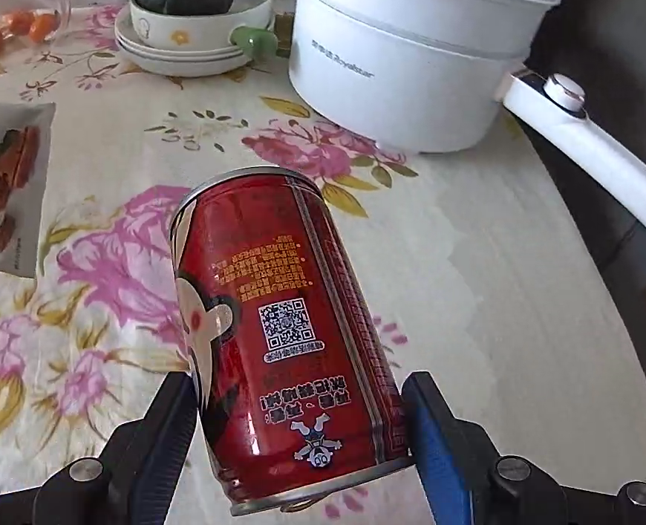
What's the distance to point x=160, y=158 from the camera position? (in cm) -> That's 35 cm.
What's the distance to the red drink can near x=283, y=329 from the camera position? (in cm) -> That's 10 cm.
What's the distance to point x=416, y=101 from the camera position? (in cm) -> That's 35 cm.
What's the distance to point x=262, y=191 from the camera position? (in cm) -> That's 12 cm.
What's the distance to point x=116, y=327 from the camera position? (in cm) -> That's 26 cm.
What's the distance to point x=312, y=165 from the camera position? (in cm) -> That's 37 cm.
